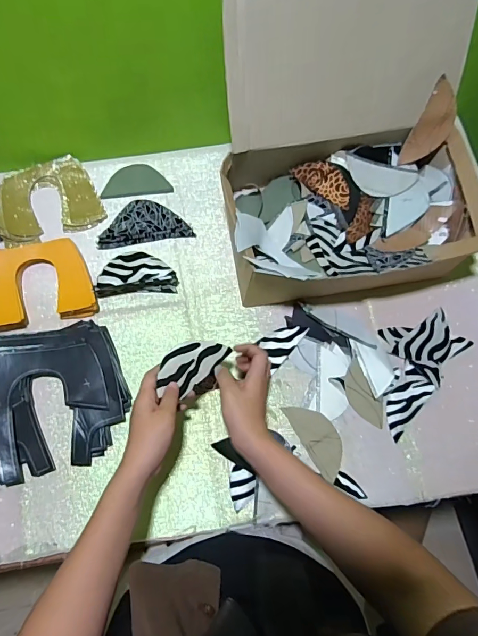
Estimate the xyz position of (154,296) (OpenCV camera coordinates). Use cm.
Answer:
(-13.0, -3.0, 59.9)

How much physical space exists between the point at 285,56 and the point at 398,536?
56.3 cm

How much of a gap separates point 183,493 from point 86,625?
0.204 metres

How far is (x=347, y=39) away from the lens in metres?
0.559

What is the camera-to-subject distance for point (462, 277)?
0.656 meters

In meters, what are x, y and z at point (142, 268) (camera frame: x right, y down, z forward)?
(-0.140, -0.069, 0.571)

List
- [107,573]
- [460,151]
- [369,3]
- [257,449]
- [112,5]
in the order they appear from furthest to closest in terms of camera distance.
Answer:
1. [460,151]
2. [369,3]
3. [112,5]
4. [257,449]
5. [107,573]

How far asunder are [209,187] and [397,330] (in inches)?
14.50

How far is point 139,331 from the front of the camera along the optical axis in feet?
1.907

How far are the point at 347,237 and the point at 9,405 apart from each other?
0.530 metres

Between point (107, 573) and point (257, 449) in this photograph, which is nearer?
point (107, 573)

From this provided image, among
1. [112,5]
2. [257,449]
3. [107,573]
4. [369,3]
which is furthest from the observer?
[369,3]

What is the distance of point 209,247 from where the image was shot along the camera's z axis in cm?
64.3

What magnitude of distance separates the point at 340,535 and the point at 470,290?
44.0 centimetres

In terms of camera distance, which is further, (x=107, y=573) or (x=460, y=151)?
(x=460, y=151)

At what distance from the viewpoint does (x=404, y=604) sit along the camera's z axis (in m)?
0.328

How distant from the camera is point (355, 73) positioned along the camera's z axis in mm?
580

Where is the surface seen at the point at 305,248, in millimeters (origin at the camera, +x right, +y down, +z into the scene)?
(91, -97, 603)

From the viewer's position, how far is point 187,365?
0.485 m

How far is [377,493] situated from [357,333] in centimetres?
21.7

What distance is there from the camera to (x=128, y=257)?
57.1cm

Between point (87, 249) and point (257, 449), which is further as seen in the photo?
point (87, 249)

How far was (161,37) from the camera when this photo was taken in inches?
21.11
